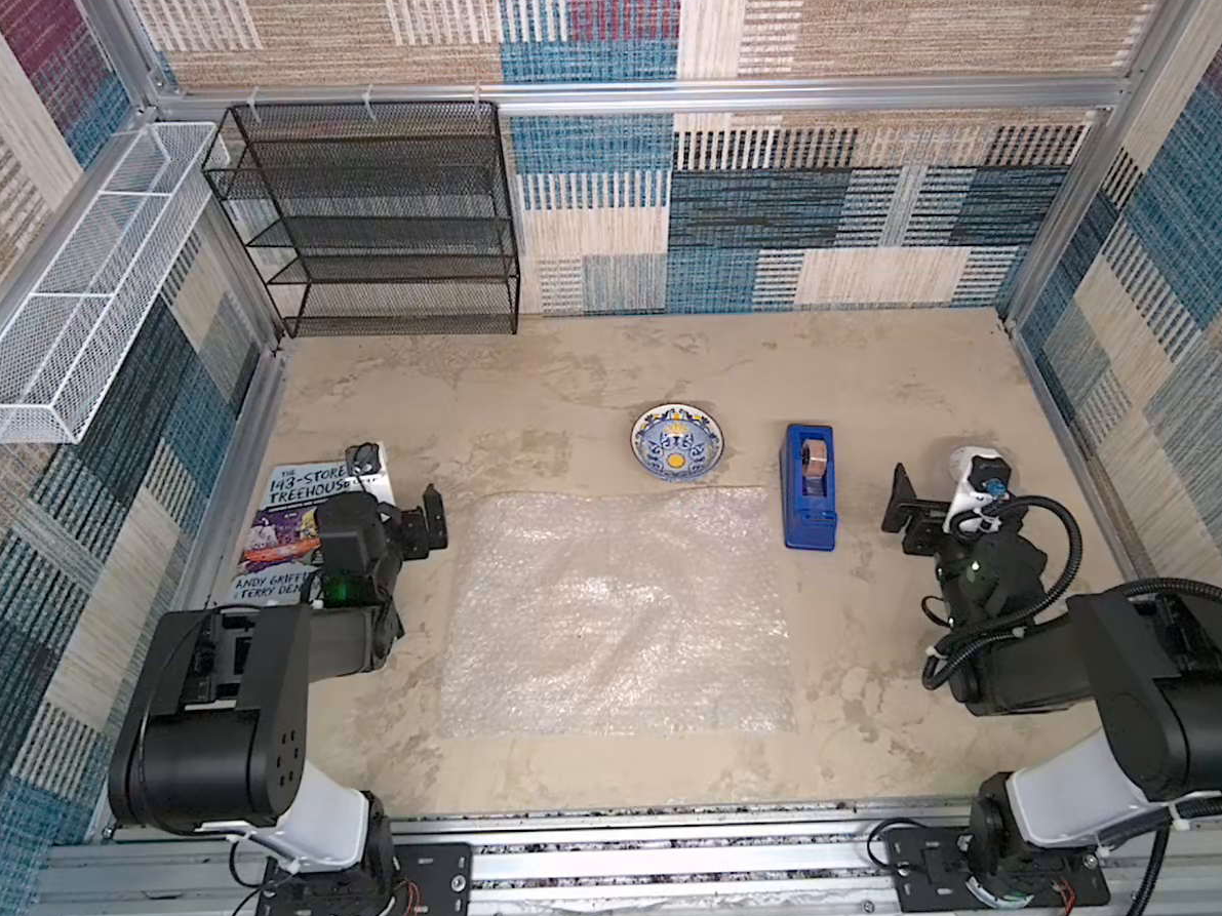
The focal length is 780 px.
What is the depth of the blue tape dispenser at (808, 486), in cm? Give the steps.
Physical size ~ 16.0 cm
Edge pixels: (806, 423), (811, 550)
Apparent size = sqrt((811 - 806)**2 + (550 - 423)**2) = 127 px
Depth = focal length * physical size / apparent size = 780 * 16.0 / 127 = 98.3 cm
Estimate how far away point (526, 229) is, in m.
1.147
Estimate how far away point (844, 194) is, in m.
1.110
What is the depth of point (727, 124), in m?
1.016
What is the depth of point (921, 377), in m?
1.152
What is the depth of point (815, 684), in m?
0.873
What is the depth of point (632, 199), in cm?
111.0
